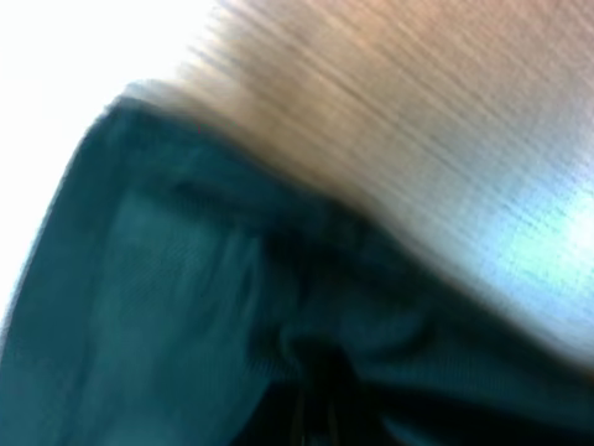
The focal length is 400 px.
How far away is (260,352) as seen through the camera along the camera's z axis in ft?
0.332

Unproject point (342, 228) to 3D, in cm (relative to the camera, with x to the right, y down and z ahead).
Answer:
(1.0, 0.1, 8.9)

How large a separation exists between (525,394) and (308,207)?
89 mm

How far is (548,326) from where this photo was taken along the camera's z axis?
0.348 ft

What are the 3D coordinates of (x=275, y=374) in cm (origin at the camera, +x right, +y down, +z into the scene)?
(-0.5, 3.9, 10.3)

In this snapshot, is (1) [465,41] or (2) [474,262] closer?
(1) [465,41]

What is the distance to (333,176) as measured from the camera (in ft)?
0.277

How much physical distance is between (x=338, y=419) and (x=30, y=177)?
7.4 cm

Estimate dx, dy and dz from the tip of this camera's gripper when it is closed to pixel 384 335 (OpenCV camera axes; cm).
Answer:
(1.8, -0.5, 0.7)

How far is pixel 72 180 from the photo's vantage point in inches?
3.28

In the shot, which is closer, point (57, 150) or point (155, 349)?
point (57, 150)

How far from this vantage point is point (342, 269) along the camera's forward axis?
94 millimetres

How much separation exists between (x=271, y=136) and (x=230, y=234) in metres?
0.024

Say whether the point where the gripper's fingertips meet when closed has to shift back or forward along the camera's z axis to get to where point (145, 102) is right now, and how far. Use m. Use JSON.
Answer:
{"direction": "back", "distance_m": 0.018}

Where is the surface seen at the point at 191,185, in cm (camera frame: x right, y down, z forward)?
(-2.2, -0.8, 8.5)

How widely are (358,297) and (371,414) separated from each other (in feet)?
0.122

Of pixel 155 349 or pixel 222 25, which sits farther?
pixel 155 349

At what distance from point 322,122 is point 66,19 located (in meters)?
0.048

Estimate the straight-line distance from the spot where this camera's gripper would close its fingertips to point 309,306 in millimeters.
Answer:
14

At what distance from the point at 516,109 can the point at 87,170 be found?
8.8 centimetres

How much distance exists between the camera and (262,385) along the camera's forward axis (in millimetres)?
104

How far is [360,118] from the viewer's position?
0.262 feet

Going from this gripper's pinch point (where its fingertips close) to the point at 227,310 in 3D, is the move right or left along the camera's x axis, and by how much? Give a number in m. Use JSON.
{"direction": "left", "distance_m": 0.021}

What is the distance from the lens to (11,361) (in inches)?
4.03

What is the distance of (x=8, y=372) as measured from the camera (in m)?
0.104
